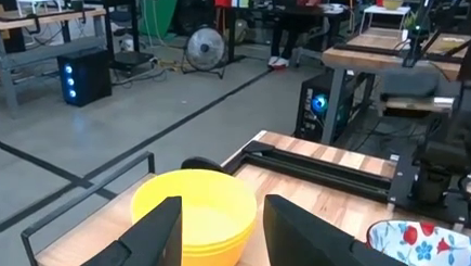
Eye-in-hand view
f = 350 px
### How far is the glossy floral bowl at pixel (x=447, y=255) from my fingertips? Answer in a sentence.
The glossy floral bowl sits 26 cm from the gripper's fingertips.

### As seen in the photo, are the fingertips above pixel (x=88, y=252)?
Yes.

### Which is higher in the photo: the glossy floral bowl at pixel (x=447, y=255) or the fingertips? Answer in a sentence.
The fingertips are higher in the photo.

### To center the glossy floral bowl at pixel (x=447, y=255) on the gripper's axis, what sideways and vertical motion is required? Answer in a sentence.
The gripper should go 19 cm to the right and 12 cm down.

